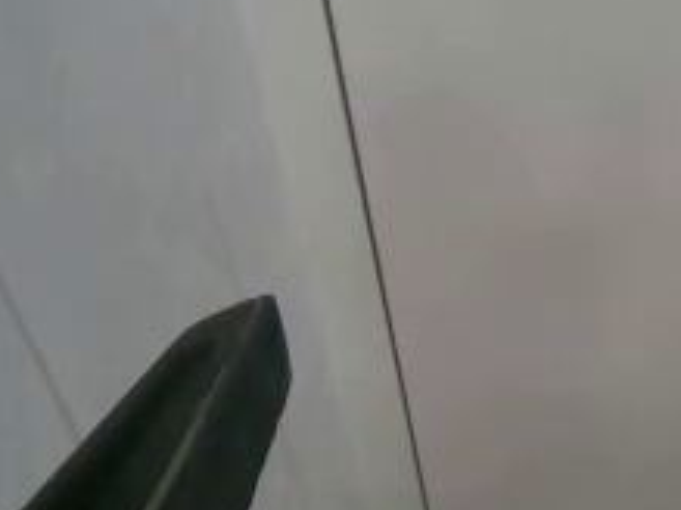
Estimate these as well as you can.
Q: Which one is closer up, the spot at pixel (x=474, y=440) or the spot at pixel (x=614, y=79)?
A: the spot at pixel (x=614, y=79)
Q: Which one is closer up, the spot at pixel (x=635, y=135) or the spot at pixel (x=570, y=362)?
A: the spot at pixel (x=635, y=135)
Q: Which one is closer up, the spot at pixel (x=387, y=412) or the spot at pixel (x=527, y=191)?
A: the spot at pixel (x=527, y=191)
